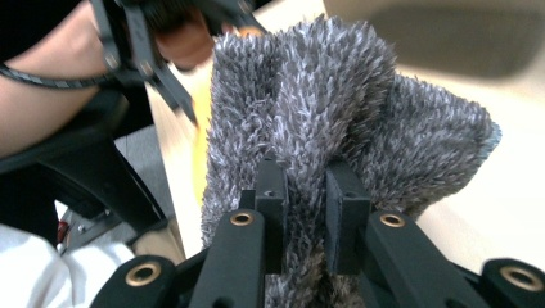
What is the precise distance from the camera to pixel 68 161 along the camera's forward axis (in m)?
0.390

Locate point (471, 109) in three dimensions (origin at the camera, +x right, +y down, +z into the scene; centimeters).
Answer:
(6.0, -1.3, 8.4)

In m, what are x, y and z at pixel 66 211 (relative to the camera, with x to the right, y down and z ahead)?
(-1.080, 0.301, 1.453)

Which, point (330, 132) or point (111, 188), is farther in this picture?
point (111, 188)

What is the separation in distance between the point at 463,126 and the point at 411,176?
21mm

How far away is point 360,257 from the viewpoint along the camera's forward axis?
0.231 ft

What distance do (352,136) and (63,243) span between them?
1623mm

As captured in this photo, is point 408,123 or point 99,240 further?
point 99,240

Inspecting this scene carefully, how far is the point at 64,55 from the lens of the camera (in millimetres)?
301

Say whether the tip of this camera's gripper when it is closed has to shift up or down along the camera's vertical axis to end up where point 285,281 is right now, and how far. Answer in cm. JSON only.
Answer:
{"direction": "down", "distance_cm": 3.2}

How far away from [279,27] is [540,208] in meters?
0.408

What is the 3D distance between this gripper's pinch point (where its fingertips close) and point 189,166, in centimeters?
23.1

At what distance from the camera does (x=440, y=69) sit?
11.00 inches

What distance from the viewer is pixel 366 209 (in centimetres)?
6.8

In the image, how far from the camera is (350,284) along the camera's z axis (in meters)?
0.092

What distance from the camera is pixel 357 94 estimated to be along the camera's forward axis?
7.4 cm

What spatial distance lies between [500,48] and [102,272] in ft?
1.568

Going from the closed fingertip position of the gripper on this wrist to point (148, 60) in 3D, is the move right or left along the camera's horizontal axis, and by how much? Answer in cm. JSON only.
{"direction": "left", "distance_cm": 8.7}

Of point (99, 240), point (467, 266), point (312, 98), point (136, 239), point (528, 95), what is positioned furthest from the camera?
point (99, 240)

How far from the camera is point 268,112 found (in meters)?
0.084

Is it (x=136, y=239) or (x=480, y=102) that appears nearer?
(x=480, y=102)

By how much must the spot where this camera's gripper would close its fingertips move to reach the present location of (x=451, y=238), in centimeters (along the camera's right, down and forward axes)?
(11.0, 4.9, 7.1)

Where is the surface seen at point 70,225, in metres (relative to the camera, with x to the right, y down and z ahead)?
(-1.014, 0.359, 1.391)

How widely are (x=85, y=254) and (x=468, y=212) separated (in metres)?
0.403

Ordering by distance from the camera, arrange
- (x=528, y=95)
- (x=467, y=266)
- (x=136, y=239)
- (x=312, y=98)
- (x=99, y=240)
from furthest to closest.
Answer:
1. (x=99, y=240)
2. (x=136, y=239)
3. (x=528, y=95)
4. (x=467, y=266)
5. (x=312, y=98)

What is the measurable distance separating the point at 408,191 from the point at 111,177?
47.1 cm

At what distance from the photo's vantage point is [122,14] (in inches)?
7.68
